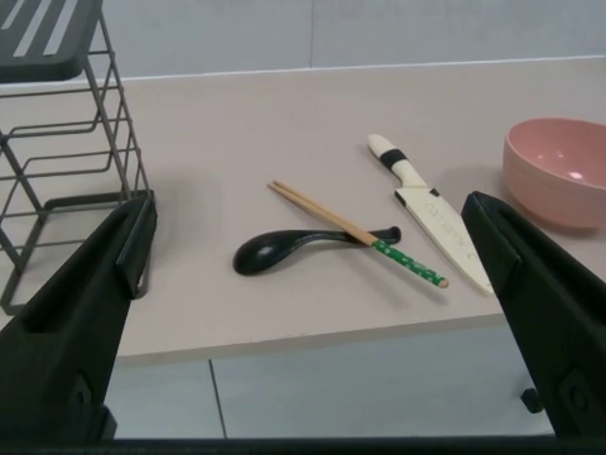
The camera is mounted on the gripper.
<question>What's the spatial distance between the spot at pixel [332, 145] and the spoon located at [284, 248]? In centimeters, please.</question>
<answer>approx 23.8 centimeters</answer>
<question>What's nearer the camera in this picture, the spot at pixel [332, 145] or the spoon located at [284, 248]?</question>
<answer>The spoon located at [284, 248] is closer to the camera.</answer>
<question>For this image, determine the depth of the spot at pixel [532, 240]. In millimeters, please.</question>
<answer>I'd say 106 millimeters.</answer>
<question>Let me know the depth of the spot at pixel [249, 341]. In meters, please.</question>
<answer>Close to 0.318 meters.</answer>
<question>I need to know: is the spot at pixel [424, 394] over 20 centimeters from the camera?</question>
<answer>Yes</answer>
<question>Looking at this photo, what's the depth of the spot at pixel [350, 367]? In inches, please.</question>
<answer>15.1 inches.</answer>
